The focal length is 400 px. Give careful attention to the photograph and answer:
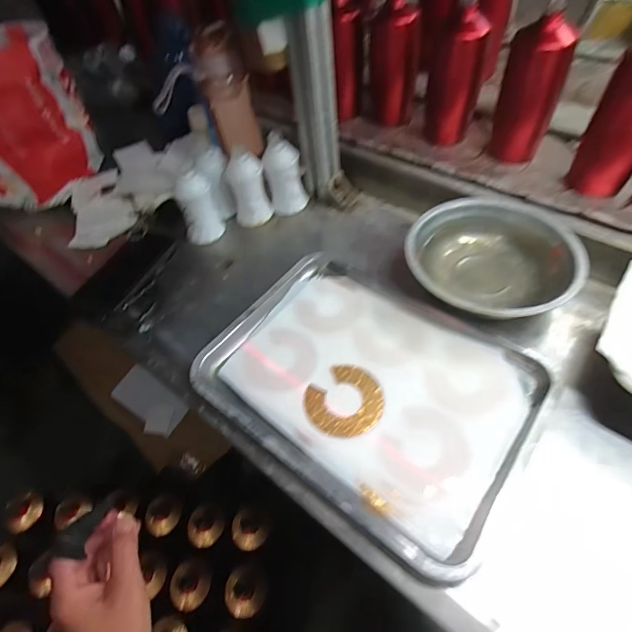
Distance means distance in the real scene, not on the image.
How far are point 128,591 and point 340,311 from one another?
13.67 inches

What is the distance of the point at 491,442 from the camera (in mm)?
389

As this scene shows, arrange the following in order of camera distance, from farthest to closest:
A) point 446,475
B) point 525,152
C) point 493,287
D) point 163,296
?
point 525,152 > point 163,296 > point 493,287 > point 446,475

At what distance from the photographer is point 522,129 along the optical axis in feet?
1.98

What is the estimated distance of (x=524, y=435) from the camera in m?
0.38

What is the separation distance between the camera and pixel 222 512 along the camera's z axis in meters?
0.77

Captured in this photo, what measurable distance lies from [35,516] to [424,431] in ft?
2.87

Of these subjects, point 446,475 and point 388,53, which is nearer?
point 446,475

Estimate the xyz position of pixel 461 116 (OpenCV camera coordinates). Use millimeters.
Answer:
(242, -331, 658)

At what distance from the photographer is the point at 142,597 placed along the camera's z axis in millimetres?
324

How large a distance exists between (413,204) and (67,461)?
124.2cm

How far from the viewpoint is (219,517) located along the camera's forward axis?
2.526ft

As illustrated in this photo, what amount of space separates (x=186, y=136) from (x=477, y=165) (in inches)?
22.03

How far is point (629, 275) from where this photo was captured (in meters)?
0.42

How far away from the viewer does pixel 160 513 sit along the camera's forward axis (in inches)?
31.04

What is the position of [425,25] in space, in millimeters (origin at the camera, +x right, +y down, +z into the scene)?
(225, -594, 808)

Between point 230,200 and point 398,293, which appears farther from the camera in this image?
point 230,200

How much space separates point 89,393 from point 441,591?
114.9 centimetres

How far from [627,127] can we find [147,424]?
1130 millimetres

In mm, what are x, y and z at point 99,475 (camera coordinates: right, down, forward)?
(-682, 503, 1248)

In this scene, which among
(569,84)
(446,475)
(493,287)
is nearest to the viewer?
(446,475)

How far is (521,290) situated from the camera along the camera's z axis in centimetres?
49.3

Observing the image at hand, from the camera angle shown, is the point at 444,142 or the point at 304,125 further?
the point at 444,142
